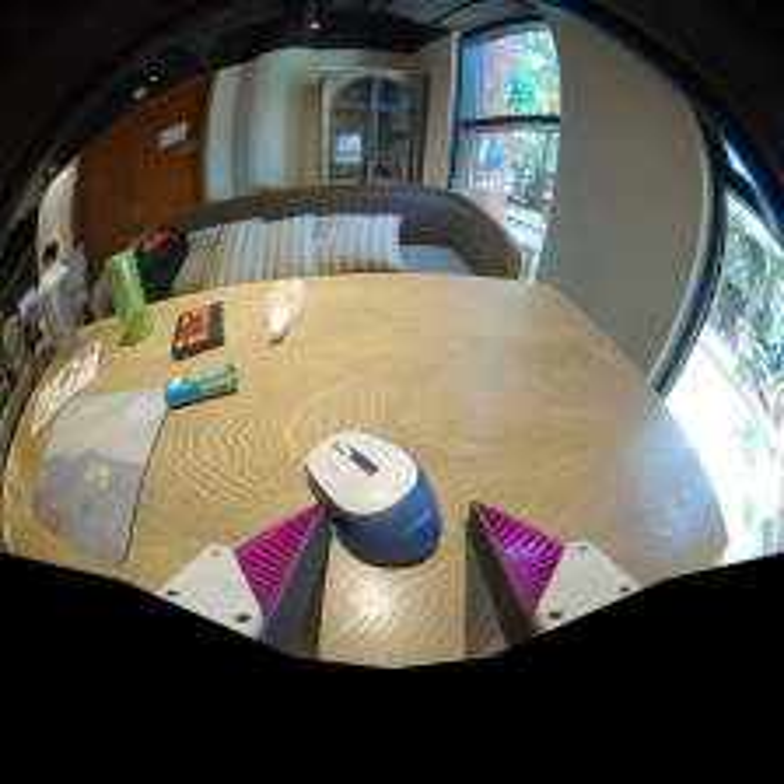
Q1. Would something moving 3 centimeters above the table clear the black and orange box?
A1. Yes

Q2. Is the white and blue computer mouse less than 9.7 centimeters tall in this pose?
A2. Yes

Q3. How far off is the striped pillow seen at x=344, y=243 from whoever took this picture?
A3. Around 106 centimeters

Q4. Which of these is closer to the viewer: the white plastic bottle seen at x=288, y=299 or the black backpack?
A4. The white plastic bottle

